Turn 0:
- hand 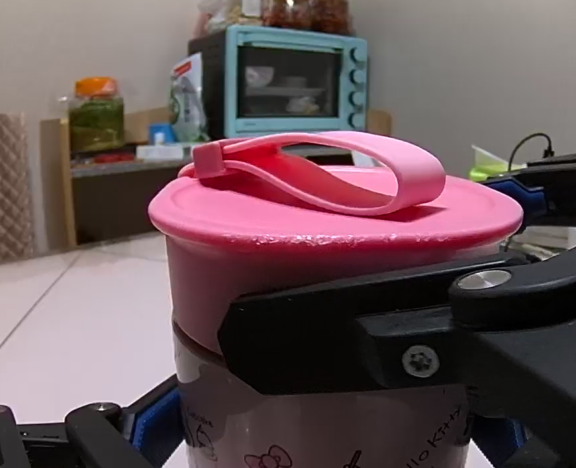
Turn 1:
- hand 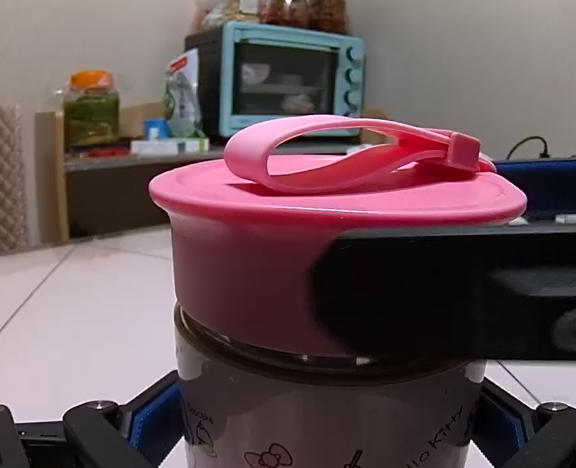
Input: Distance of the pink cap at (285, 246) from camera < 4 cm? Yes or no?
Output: No
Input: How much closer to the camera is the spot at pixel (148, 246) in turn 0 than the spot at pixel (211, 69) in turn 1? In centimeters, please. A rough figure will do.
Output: 62
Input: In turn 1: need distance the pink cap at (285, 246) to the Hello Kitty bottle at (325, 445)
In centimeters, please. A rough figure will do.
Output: 4
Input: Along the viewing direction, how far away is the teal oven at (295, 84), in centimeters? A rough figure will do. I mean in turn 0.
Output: 131
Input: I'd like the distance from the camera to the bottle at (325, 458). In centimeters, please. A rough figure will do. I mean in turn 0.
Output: 9
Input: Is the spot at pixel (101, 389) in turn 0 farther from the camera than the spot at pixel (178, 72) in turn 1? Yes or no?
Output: No
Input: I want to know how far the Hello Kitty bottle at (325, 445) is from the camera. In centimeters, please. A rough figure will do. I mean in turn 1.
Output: 9
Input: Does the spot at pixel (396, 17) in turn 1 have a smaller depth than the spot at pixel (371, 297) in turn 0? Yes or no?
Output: No
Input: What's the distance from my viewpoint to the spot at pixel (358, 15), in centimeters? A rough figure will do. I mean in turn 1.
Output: 138
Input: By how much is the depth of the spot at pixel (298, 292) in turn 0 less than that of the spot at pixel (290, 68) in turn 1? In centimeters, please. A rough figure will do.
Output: 121
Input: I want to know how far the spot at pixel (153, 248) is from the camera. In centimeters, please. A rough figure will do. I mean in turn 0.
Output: 58
